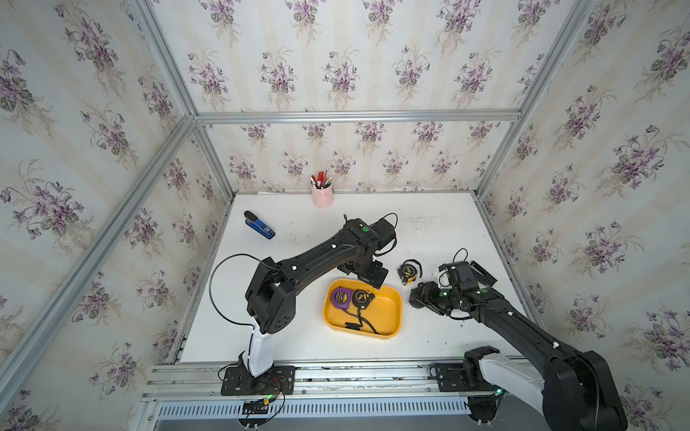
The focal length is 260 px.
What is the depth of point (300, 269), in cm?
50.2
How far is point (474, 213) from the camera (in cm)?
117.7
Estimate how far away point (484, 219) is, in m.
1.159
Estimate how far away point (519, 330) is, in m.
0.510
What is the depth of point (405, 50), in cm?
83.6
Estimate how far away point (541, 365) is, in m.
0.457
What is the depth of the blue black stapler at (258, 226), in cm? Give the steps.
Real span ≈ 16.0 cm
Edges: (243, 214), (274, 237)
Span in pixels = sqrt((274 - 243)^2 + (237 - 214)^2) = 39 px
Distance from the camera = focal length * real span / span in pixels = 260 * 16.0 / 39 = 106.7 cm
